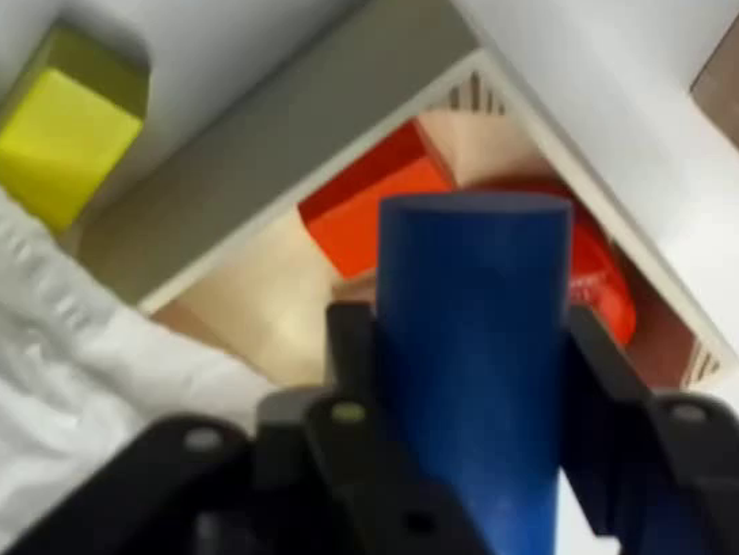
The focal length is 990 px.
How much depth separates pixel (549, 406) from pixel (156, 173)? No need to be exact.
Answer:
0.15 m
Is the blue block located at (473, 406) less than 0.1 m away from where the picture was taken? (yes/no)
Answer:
no
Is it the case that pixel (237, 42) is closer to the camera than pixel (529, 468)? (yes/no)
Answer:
no
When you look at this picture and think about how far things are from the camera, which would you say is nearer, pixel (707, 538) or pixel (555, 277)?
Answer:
pixel (707, 538)
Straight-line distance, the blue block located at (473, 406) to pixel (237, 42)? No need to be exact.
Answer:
0.18 m
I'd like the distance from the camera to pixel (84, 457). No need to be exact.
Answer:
0.25 m
